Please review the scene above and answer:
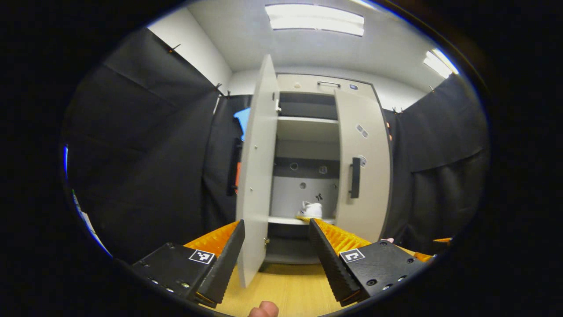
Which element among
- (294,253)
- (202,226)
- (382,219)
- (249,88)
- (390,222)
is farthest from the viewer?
(249,88)

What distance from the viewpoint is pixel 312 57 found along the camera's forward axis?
1414 millimetres

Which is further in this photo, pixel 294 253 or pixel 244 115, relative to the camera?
pixel 244 115

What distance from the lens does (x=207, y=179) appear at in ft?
2.85

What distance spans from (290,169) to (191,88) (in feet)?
2.88

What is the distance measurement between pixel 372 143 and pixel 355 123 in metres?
0.10

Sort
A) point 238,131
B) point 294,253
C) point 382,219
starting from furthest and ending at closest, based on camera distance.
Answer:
point 238,131 > point 294,253 > point 382,219

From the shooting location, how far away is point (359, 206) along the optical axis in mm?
356

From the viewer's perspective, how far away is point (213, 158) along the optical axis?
3.005ft

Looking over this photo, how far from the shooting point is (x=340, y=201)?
0.36 metres

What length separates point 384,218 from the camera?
0.34 meters

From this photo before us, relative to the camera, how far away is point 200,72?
0.71 metres

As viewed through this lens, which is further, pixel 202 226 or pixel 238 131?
pixel 238 131

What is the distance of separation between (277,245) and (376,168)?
554 mm

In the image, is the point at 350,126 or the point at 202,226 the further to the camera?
the point at 202,226

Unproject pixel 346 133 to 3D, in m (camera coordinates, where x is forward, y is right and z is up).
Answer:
(0.409, 0.214, 0.100)

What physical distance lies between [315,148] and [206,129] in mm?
778

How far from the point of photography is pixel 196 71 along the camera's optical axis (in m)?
0.67

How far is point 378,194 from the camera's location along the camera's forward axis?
0.36m

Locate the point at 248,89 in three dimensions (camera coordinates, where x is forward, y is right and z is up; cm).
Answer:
(162.3, -42.7, 107.2)

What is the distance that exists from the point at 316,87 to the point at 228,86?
1682 millimetres

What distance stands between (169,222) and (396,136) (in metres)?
1.76

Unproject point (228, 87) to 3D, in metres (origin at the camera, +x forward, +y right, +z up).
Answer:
(1.663, -0.741, 1.186)
